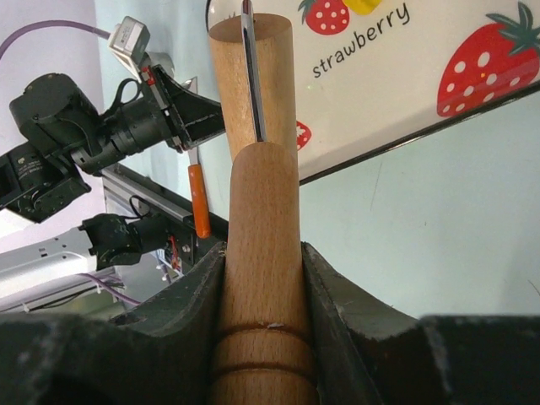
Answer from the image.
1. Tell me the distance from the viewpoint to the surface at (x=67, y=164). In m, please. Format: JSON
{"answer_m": 0.404}
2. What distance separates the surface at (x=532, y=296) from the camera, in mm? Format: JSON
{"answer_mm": 278}
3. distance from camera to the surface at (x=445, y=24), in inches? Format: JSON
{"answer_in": 11.0}
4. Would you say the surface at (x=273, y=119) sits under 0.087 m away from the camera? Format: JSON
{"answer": false}
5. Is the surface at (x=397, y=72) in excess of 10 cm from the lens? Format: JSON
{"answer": true}
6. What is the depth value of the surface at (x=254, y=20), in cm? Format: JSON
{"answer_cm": 17.1}
